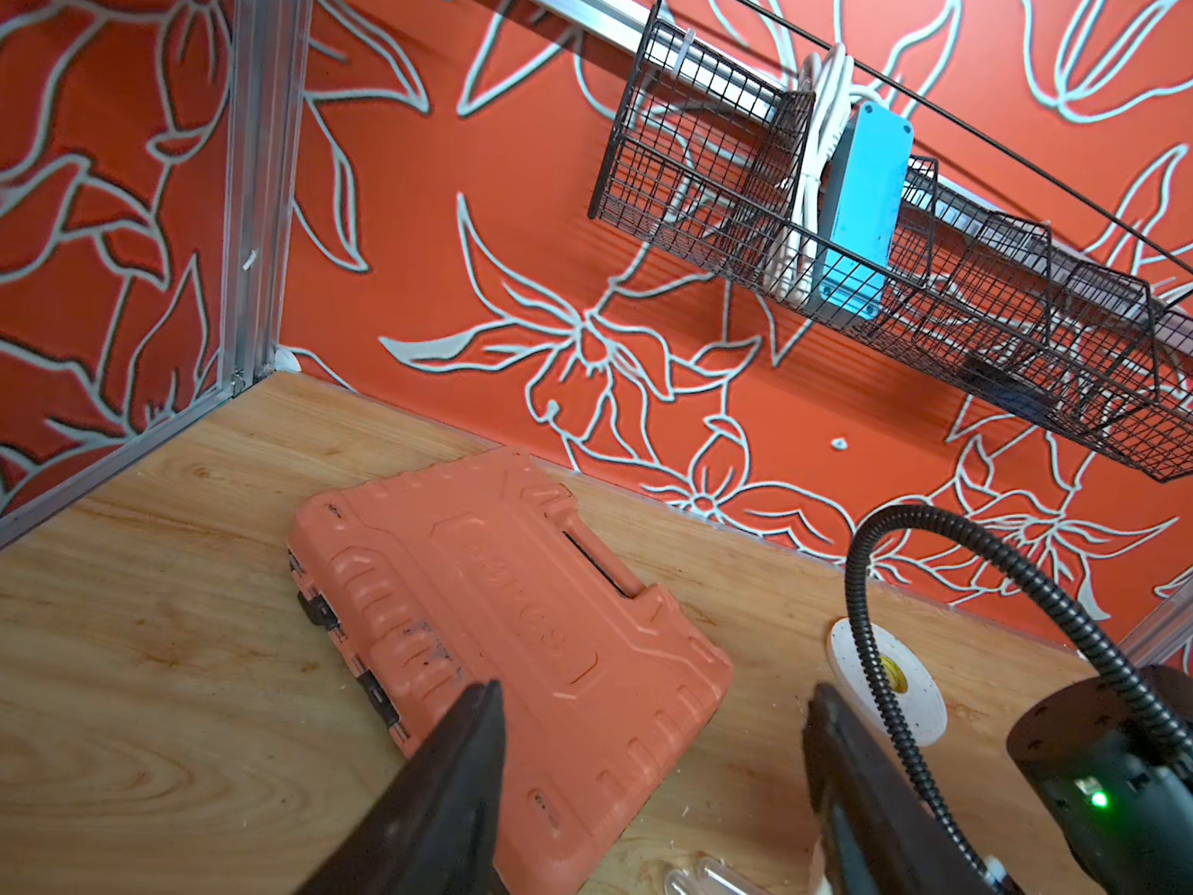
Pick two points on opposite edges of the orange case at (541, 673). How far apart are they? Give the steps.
Actual size ≈ 26.0 cm
Edge pixels: (392, 478), (642, 804)
Apparent size = √((642 - 392)² + (804 - 478)²) = 411 px
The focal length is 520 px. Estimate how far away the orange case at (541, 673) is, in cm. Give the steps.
Depth = focal length · actual size / apparent size = 520 · 26.0 / 411 = 32.9 cm
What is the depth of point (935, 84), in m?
0.45
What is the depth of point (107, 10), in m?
0.30
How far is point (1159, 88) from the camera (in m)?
0.45
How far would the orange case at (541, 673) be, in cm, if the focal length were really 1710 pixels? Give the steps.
Depth = focal length · actual size / apparent size = 1710 · 26.0 / 411 = 108.2 cm
